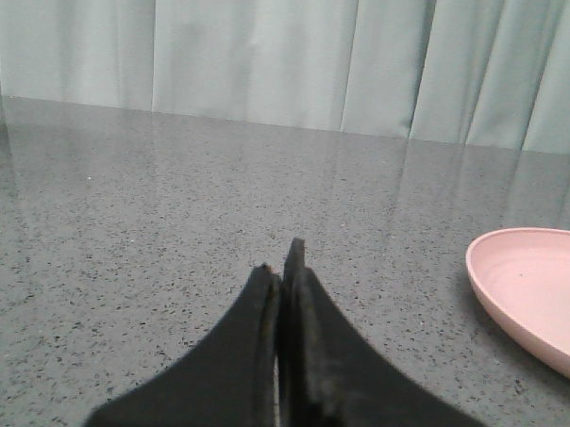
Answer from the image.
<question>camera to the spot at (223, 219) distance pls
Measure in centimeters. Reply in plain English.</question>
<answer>The distance between the lens and the spot at (223, 219) is 40.0 cm.</answer>
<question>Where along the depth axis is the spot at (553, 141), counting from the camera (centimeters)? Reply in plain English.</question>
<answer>The estimated depth of the spot at (553, 141) from the camera is 77.4 cm.</answer>
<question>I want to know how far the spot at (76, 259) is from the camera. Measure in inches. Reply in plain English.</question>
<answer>In this image, the depth of the spot at (76, 259) is roughly 12.4 in.</answer>
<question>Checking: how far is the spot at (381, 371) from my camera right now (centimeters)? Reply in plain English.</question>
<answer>Seen from the camera, the spot at (381, 371) lies at a depth of 7.4 cm.</answer>
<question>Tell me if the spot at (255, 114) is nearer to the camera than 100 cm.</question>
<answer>yes</answer>
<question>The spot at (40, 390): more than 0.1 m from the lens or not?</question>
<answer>yes</answer>
